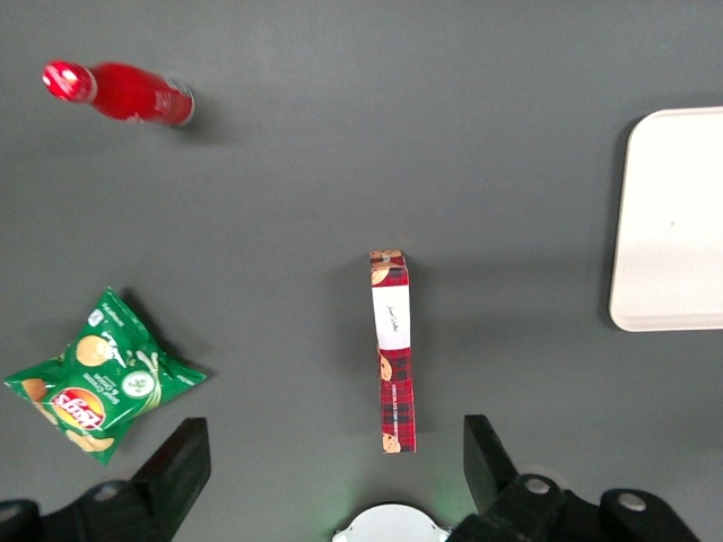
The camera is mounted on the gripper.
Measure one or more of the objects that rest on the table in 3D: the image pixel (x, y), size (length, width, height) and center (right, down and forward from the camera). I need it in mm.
1. red bottle: [125, 93], [47, 43, 180], [-210, -170, 421] mm
2. red plaid cookie box: [390, 276], [236, 42, 91], [39, 95, 535] mm
3. green chip bag: [114, 373], [184, 161, 72], [-334, 141, 574] mm

